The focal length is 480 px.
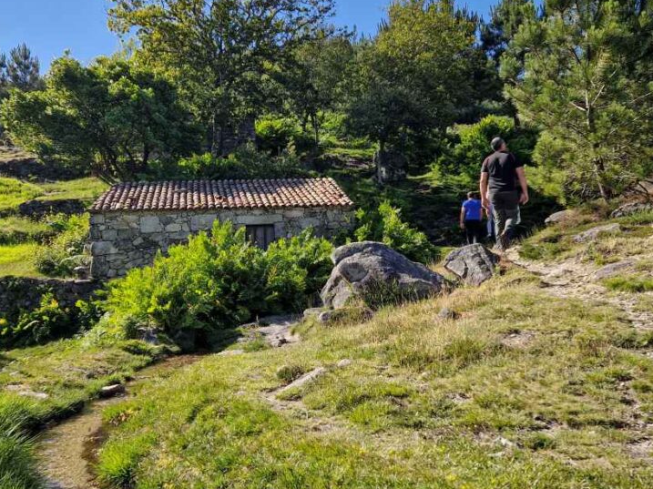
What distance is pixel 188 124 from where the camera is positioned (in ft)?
78.0

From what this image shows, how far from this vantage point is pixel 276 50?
25.3 metres

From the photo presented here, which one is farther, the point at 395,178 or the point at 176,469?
the point at 395,178

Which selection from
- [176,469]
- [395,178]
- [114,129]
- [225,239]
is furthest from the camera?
[395,178]

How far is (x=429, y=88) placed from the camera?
27085 millimetres

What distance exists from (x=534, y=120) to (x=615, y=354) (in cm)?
1104

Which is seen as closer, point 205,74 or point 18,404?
point 18,404

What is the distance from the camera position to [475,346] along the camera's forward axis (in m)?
6.08

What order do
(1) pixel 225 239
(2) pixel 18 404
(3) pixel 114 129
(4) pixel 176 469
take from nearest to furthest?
(4) pixel 176 469, (2) pixel 18 404, (1) pixel 225 239, (3) pixel 114 129

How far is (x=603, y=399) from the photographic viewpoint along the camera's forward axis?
472 cm

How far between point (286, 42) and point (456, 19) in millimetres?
15174

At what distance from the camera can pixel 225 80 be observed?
24648 mm

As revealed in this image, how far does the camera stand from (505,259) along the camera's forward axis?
11093 mm

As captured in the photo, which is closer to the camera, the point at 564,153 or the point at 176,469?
the point at 176,469

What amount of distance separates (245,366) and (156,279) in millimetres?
4804

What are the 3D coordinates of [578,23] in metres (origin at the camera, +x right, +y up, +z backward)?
(7.26, 6.42, -14.45)

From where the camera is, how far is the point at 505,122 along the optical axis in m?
27.2

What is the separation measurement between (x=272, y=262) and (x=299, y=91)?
55.0ft

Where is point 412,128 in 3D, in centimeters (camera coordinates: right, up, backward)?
(437, 601, -2517)

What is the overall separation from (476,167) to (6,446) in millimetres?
23320

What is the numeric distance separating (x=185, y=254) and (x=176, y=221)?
4555mm

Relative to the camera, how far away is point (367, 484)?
3688mm

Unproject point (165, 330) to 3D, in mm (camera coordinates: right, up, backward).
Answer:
(-3550, -1876, -10162)
